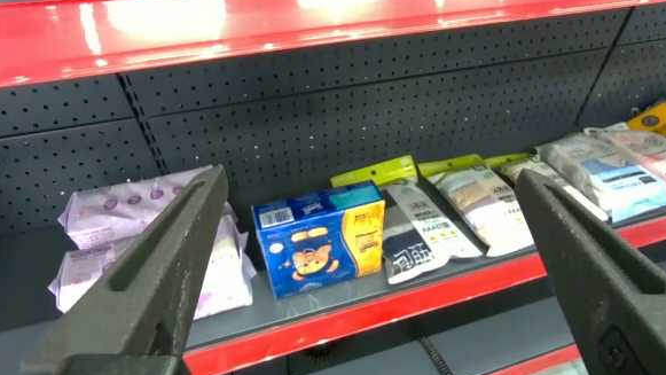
Of pixel (484, 217) and the blue box @ (319, 239), which is a longer way from the camera?
a: pixel (484, 217) b: the blue box @ (319, 239)
a: pixel (484, 217)

Of pixel (545, 119) and pixel (436, 248), which is a longer way from the camera?
a: pixel (436, 248) b: pixel (545, 119)
b: pixel (545, 119)

Of pixel (140, 26) and pixel (584, 194), which is a longer way from the camera?
a: pixel (140, 26) b: pixel (584, 194)
b: pixel (584, 194)

Of pixel (413, 224) and pixel (155, 287), which is a longer way from the camera?
a: pixel (155, 287) b: pixel (413, 224)
b: pixel (413, 224)

What distance separates the blue box @ (319, 239) from pixel (413, 224)?
a: 174 mm b: 19 mm c: 83 mm d: 39 mm
a: 174 mm

I'd like to know the distance between pixel (155, 287) and pixel (436, 248).
a: 498 mm b: 1443 mm c: 293 mm d: 848 mm
a: 498 mm

I want to know how far pixel (484, 217) is from pixel (545, 119).
a: 337 mm b: 171 mm c: 664 mm
a: 337 mm

